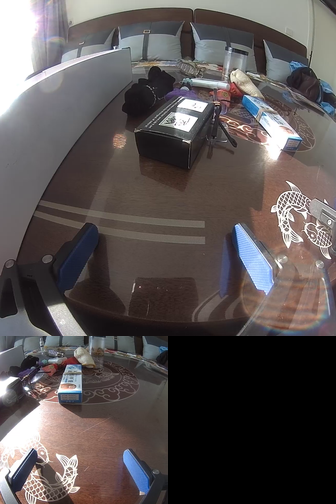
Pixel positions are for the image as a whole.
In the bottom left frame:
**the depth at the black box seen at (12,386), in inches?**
6.6 inches

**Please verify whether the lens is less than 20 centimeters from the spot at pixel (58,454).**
Yes

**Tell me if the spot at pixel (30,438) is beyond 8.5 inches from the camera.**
No

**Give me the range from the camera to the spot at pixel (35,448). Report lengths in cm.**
11.5 centimeters

